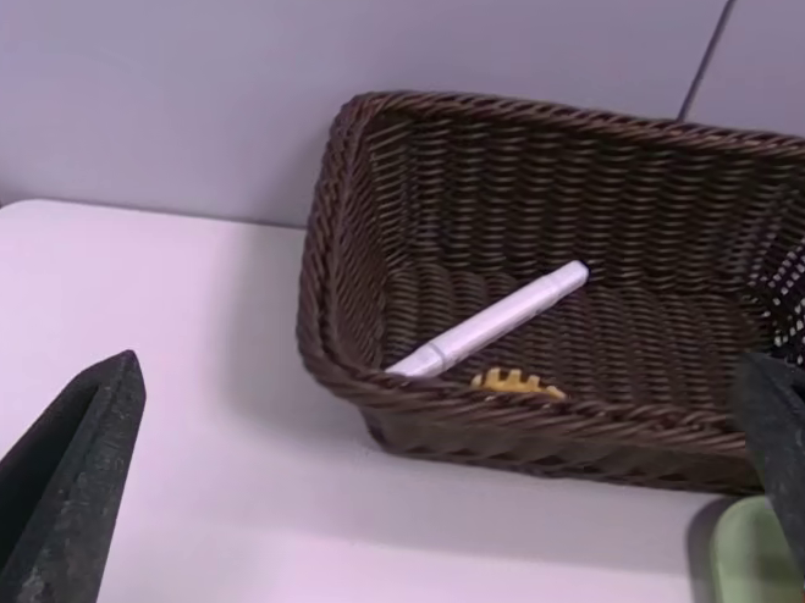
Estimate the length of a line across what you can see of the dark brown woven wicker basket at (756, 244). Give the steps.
Real size ≈ 19.1 cm
Edges: (638, 484), (686, 123)
Size in pixels = sqrt((686 - 638)^2 + (484 - 123)^2) = 364 px
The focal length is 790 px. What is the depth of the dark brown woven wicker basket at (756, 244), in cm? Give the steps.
Depth = focal length * real size / size in pixels = 790 * 19.1 / 364 = 41.5 cm
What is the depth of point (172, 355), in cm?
44.2
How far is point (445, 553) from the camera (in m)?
0.378
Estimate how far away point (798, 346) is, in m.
0.440
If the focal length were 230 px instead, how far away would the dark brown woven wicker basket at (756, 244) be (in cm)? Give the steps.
Depth = focal length * real size / size in pixels = 230 * 19.1 / 364 = 12.1 cm
